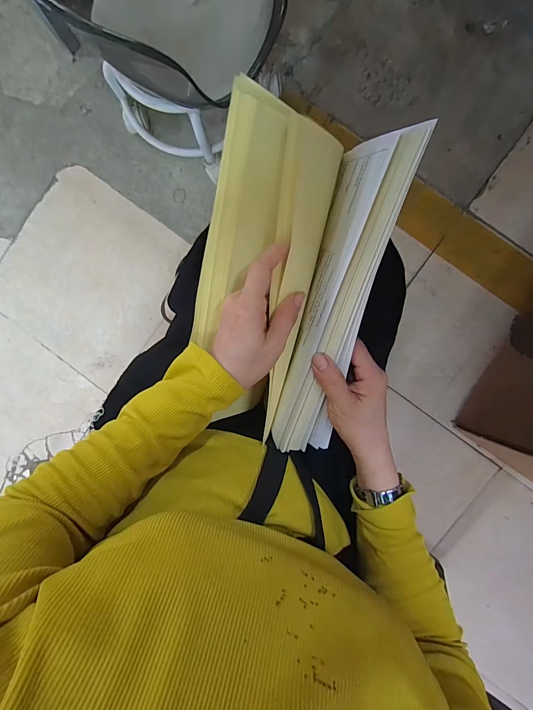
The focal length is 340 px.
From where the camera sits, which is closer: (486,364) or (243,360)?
(243,360)

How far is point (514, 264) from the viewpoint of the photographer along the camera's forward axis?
2.288 feet

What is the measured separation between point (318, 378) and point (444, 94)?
2.521 ft

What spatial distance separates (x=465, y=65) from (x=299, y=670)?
101.0cm

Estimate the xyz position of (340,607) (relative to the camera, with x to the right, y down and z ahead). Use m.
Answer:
(0.044, 0.152, 0.202)

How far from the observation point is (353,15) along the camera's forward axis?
2.316 feet

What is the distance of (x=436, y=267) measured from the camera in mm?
723

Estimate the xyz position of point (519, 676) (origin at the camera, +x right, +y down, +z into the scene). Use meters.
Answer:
(0.558, 0.710, 0.745)

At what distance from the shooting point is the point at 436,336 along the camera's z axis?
28.62 inches

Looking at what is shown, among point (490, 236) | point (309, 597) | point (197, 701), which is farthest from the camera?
point (490, 236)

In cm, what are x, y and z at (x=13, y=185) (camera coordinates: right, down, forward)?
(-57.0, -38.2, 76.1)

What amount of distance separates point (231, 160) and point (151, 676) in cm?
32.6

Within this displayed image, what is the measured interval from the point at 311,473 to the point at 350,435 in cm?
7.0

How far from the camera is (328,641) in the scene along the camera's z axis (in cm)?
18.4

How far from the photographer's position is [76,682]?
0.131m

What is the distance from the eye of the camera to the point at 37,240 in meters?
0.777

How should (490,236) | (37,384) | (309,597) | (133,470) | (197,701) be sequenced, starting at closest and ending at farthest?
(197,701) < (309,597) < (133,470) < (490,236) < (37,384)

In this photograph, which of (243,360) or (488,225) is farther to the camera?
(488,225)

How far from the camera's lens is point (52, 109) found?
2.461 feet

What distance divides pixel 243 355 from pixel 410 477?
2.121 feet

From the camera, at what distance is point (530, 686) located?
2.458ft

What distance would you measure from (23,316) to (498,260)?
1061mm

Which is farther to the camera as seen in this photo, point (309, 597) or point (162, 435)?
point (162, 435)
